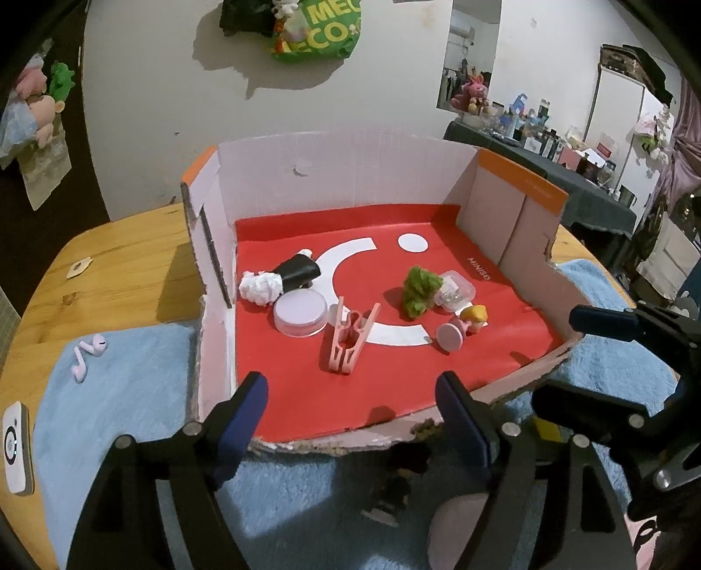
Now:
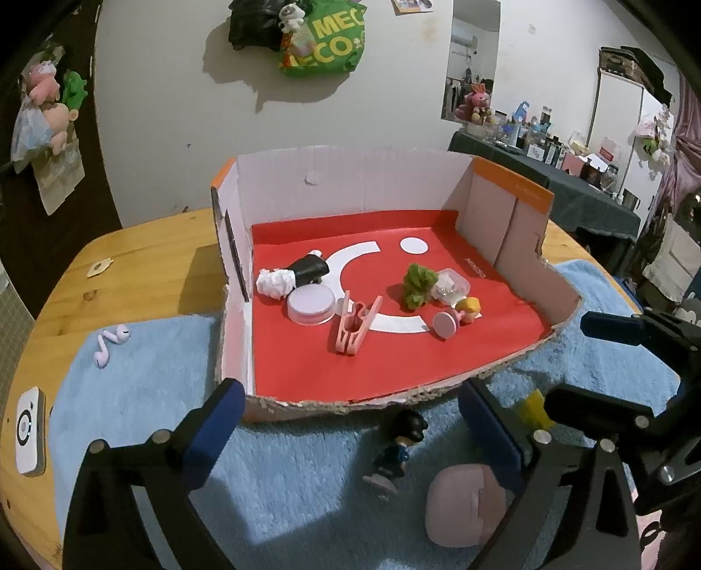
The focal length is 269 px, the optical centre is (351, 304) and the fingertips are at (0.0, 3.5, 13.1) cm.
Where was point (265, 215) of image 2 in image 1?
[250, 209]
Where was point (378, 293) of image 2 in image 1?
[376, 300]
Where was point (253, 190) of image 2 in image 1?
[237, 181]
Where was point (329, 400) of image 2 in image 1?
[322, 431]
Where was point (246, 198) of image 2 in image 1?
[228, 190]
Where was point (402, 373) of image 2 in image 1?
[402, 394]
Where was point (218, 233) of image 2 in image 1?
[191, 236]
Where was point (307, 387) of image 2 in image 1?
[297, 412]
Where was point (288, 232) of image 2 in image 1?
[275, 228]
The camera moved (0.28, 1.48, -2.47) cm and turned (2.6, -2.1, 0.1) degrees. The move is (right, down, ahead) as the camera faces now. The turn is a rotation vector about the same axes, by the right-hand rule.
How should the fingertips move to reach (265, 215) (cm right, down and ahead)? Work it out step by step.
Match in image 1: (250, 209)
Lens distortion: too large to triangulate
Depth ~ 26.6 cm
Right of the camera ~ -9.1 cm
Down from the camera ~ -9.4 cm
From the fingertips = (right, down, depth) - fingertips = (-9.1, -9.4, 26.6) - (0.0, 3.5, 13.1) = (-9.1, -12.9, 13.5) cm
Would the fingertips close on that exact spot? no
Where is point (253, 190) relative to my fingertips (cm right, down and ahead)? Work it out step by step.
Match in image 1: (237, 181)
Lens distortion: too large to triangulate
Depth ~ 24.4 cm
Right of the camera ~ -10.0 cm
Down from the camera ~ -11.6 cm
From the fingertips = (right, down, depth) - fingertips = (-10.0, -11.6, 24.4) - (0.0, 3.5, 13.1) = (-10.0, -15.1, 11.3) cm
Would the fingertips close on that exact spot? no
